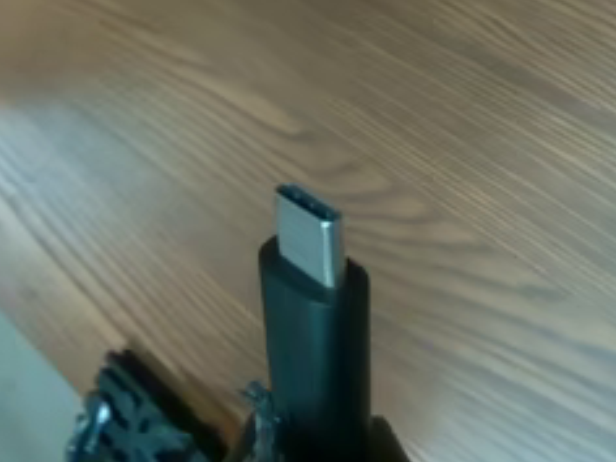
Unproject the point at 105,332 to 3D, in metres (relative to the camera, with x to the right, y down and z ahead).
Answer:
(-0.145, 0.072, 0.628)

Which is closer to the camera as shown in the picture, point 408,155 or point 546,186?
point 546,186

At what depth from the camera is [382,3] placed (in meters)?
0.491

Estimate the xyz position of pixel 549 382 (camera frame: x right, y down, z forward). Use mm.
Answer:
(124, 77, 439)

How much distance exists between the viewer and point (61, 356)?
65.5cm

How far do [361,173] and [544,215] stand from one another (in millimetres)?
114

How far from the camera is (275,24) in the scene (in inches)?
21.11

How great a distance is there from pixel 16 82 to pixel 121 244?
179 mm

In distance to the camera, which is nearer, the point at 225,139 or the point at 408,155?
the point at 408,155

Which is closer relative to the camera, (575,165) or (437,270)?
(575,165)

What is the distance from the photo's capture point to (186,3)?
58.1 cm

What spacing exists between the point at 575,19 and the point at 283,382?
387 mm

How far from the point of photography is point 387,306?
0.493 meters

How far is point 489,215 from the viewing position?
456mm

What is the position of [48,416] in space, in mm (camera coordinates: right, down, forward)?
(-558, 395, 1897)

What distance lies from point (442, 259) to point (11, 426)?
1.717 metres

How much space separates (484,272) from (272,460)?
0.390 meters

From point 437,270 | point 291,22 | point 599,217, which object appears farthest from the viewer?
point 291,22

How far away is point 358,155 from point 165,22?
0.189m

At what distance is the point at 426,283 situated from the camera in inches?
18.86

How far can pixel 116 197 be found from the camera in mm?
621

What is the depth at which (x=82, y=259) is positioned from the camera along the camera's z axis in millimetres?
642

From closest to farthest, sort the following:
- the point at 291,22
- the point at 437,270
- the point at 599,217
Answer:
the point at 599,217 → the point at 437,270 → the point at 291,22
